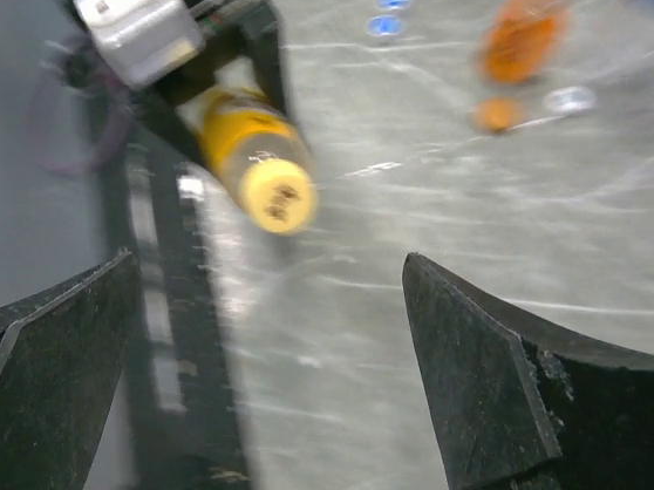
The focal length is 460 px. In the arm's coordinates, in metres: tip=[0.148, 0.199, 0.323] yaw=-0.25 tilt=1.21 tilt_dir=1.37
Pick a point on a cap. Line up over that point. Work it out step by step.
Cap: pixel (277, 191)
Going straight down, the gripper lands at: (331, 331)
Offset right in the picture ≈ -0.005 m
Offset up in the picture ≈ 0.038 m
Picture right, in the arm's axes = (cos(yaw), sin(yaw)) = (cos(-0.25), sin(-0.25)) = (0.969, -0.247)
Picture up, in the arm's axes = (-sin(yaw), cos(yaw)) = (0.247, 0.969)
Move = offset right × picture right + offset up × picture up = -0.005 × (0.969, -0.247) + 0.038 × (0.247, 0.969) = (0.005, 0.038) m
New position = tip + move = (0.148, 0.199) + (0.005, 0.038) = (0.153, 0.237) m
Distance to move = √(0.005² + 0.038²) = 0.038 m
Lined up already (within 0.02 m)? 0.038 ≥ 0.02, so no
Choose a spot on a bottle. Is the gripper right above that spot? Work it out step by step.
Bottle: pixel (528, 29)
Going straight down, the gripper lands at: (331, 331)
Offset right in the picture ≈ 0.197 m
Offset up in the picture ≈ 0.266 m
Picture right, in the arm's axes = (cos(yaw), sin(yaw)) = (cos(-0.25), sin(-0.25)) = (0.969, -0.247)
Picture up, in the arm's axes = (-sin(yaw), cos(yaw)) = (0.247, 0.969)
Move = offset right × picture right + offset up × picture up = 0.197 × (0.969, -0.247) + 0.266 × (0.247, 0.969) = (0.257, 0.209) m
New position = tip + move = (0.148, 0.199) + (0.257, 0.209) = (0.405, 0.408) m
Distance to move = √(0.257² + 0.209²) = 0.331 m
Lined up (within 0.02 m)? 0.331 ≥ 0.02, so no
